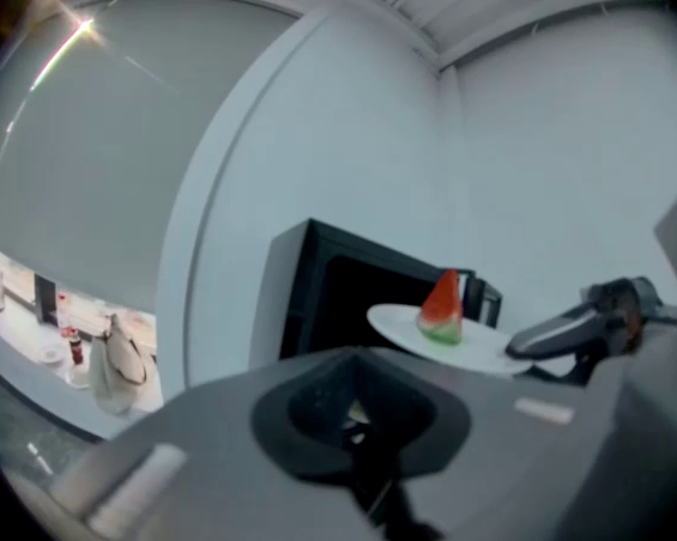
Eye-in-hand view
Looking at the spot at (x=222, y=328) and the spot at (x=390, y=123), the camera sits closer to the spot at (x=222, y=328).
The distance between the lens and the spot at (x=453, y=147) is 76cm.
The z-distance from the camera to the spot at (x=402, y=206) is 71cm.
